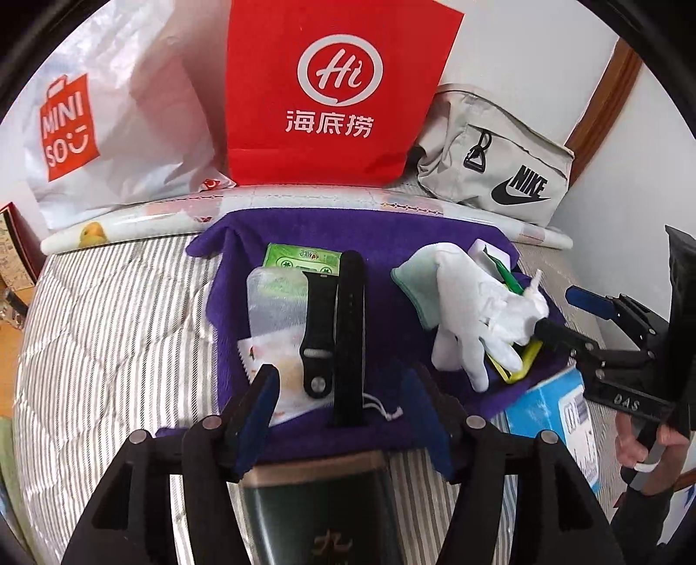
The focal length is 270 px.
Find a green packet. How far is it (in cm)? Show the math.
Pixel: (300, 259)
Edge pixels: (265, 254), (339, 263)
Size in the image = √((339 - 265)² + (263 - 254)²) = 75 px
True size ≈ 6.2 cm
Depth = focal length · true size / size in the image = 270 · 6.2 / 75 = 22.3 cm
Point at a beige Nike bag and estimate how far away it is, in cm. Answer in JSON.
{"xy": [496, 157], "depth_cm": 28.7}
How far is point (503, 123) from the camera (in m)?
0.260
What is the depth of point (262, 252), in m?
0.229
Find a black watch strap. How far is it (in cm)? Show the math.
Pixel: (348, 326)
Edge pixels: (335, 338), (365, 339)
Size in the image = √((365 - 335)² + (339 - 338)²) = 30 px
True size ≈ 2.3 cm
Depth = focal length · true size / size in the image = 270 · 2.3 / 30 = 20.7 cm
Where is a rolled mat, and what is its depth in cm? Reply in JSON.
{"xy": [305, 202], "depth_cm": 24.5}
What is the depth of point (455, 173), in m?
0.311
